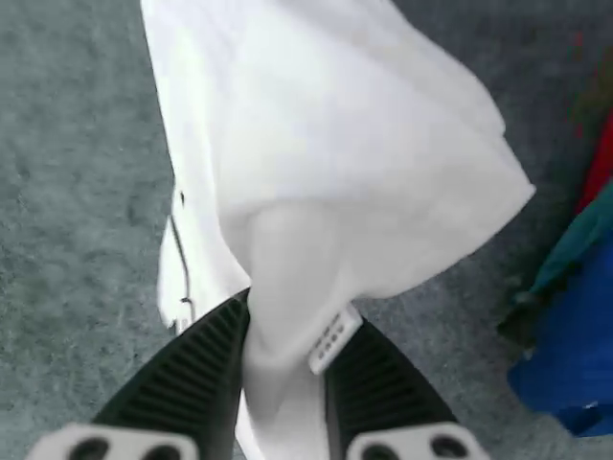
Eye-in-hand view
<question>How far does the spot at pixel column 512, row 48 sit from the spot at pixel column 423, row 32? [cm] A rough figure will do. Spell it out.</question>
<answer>Four centimetres.</answer>
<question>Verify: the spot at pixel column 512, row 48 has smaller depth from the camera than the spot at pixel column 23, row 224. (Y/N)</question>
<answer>Y.</answer>
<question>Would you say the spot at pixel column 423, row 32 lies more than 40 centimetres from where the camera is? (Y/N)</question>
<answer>N.</answer>
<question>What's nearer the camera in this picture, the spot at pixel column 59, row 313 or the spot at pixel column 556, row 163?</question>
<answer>The spot at pixel column 556, row 163.</answer>
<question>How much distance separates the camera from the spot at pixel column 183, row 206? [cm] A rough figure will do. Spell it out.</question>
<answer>Twenty-three centimetres.</answer>
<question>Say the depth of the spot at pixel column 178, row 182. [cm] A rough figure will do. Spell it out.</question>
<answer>Twenty-three centimetres.</answer>
